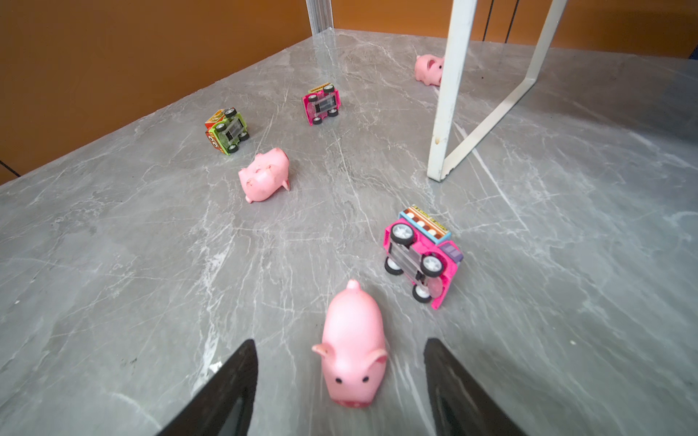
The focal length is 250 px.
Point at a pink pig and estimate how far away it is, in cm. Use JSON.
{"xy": [352, 351], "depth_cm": 10.9}
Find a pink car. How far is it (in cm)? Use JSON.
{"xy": [422, 255], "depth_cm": 13.1}
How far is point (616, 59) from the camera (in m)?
0.290
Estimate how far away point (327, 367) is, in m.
0.108
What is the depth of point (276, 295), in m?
0.157
